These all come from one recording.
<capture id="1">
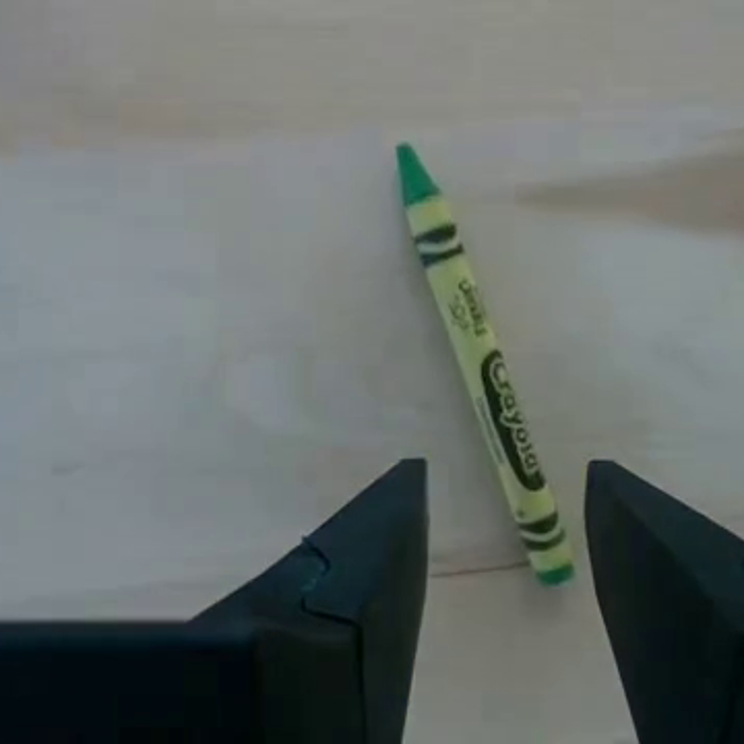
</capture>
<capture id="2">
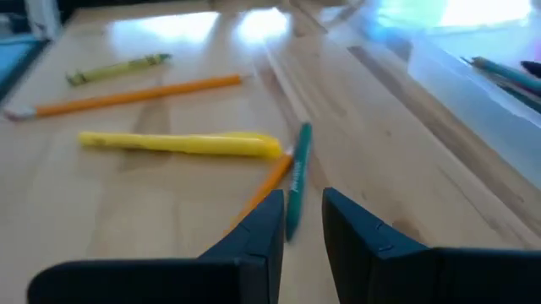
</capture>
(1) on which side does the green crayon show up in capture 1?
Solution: right
